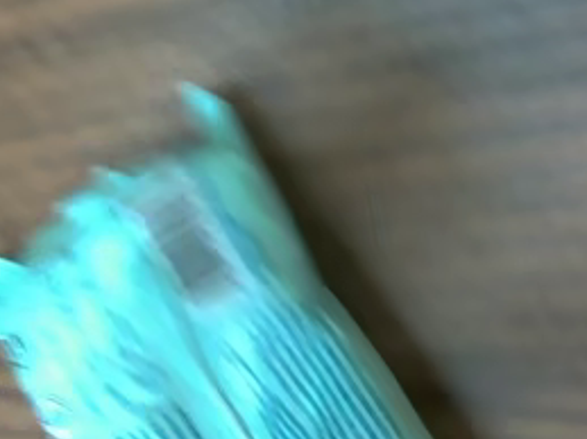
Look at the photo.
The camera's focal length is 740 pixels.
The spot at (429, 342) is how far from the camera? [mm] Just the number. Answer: 174
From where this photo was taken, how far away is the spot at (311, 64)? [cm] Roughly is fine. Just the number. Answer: 17
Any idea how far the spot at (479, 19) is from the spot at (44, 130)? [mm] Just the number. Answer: 104
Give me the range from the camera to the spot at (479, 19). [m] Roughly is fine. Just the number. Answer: 0.16
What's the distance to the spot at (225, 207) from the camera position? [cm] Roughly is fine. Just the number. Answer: 15
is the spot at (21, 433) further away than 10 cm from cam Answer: yep
